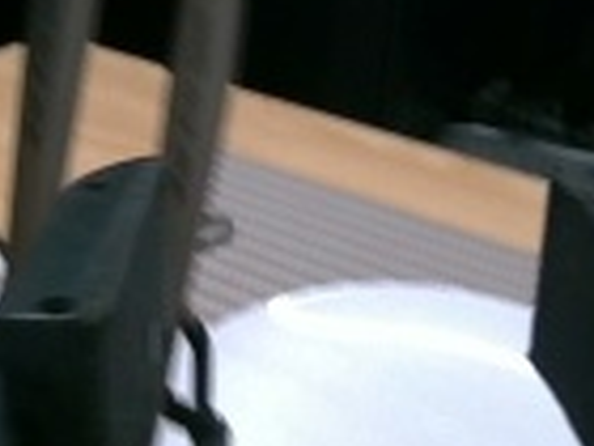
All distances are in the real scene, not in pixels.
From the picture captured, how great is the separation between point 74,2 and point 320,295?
25.7cm

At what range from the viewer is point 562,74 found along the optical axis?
6.963 ft

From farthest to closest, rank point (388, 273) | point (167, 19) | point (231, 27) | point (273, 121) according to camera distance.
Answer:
point (167, 19) → point (273, 121) → point (388, 273) → point (231, 27)

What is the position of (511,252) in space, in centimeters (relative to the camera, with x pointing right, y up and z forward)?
(10.5, -1.4, 46.0)

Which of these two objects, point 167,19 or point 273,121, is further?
point 167,19

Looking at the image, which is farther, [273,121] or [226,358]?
[273,121]

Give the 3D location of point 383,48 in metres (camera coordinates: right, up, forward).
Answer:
(0.152, 0.308, 1.611)

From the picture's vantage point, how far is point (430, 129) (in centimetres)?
190.9

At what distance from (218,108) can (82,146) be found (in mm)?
413

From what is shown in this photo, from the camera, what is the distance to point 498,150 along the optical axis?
6.543ft

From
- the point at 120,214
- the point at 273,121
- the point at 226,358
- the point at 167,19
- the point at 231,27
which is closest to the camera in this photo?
the point at 120,214

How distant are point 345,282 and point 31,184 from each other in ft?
0.94

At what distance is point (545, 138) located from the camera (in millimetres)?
2074

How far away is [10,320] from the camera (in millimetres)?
68

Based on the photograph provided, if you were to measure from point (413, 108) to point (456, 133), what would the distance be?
29.3 centimetres

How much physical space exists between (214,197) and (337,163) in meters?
0.08

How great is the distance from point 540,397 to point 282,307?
10.5 cm

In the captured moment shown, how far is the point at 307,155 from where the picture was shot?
0.54 m

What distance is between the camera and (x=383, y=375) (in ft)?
1.19

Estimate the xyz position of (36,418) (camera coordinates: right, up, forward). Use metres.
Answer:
(-0.020, -0.015, 0.070)

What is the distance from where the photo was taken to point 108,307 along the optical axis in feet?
0.23

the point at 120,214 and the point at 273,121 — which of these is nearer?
the point at 120,214

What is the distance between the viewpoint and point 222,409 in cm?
33.8
